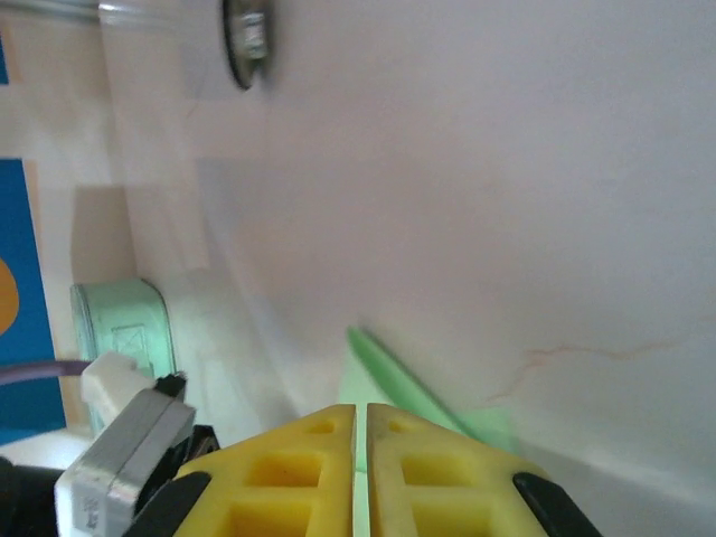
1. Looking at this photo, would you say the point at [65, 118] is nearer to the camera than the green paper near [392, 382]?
no
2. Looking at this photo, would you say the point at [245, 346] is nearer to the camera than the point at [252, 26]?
no
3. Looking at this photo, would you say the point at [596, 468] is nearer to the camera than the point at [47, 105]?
yes
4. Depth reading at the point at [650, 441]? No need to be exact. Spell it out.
nine centimetres
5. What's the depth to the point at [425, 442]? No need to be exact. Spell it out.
seven centimetres
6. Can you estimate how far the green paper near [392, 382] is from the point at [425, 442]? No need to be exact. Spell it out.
eight centimetres
